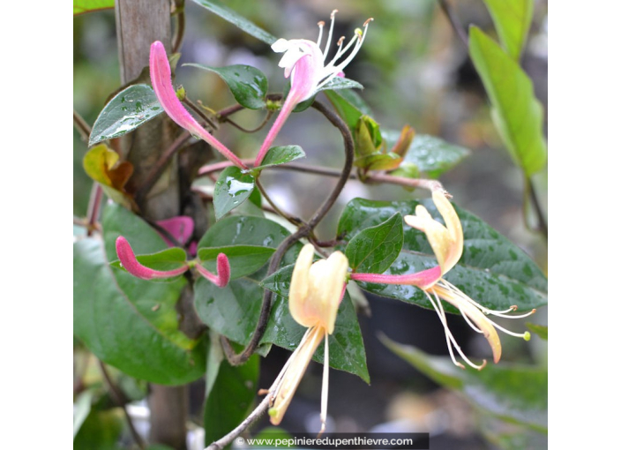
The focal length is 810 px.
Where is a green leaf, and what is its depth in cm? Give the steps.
Pixel: (473, 271)
Opposite edges: (340, 220), (545, 290)
Size in pixels = √((545 - 340)² + (290 - 220)²) = 217 px
Actual size ≈ 5.7 cm
Distance = focal length · actual size / size in pixels = 810 · 5.7 / 217 = 21.3 cm
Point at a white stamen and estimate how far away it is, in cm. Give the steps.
Pixel: (325, 387)
Opposite edges: (322, 432), (326, 331)
Size in pixels = √((326 - 322)² + (432 - 331)²) = 101 px
Actual size ≈ 2.0 cm
Distance = focal length · actual size / size in pixels = 810 · 2.0 / 101 = 16.0 cm
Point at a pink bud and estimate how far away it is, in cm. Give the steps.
Pixel: (175, 103)
Opposite edges: (151, 44), (243, 168)
Size in pixels = √((243 - 151)² + (168 - 44)²) = 154 px
Actual size ≈ 3.3 cm
Distance = focal length · actual size / size in pixels = 810 · 3.3 / 154 = 17.4 cm
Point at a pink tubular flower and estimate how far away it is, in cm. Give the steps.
Pixel: (445, 288)
Opposite edges: (416, 207), (494, 361)
Size in pixels = √((494 - 416)² + (361 - 207)²) = 173 px
Actual size ≈ 3.6 cm
Distance = focal length · actual size / size in pixels = 810 · 3.6 / 173 = 16.9 cm
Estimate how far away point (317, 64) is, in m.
0.183
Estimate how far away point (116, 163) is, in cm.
22.4
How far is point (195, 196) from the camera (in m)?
0.241
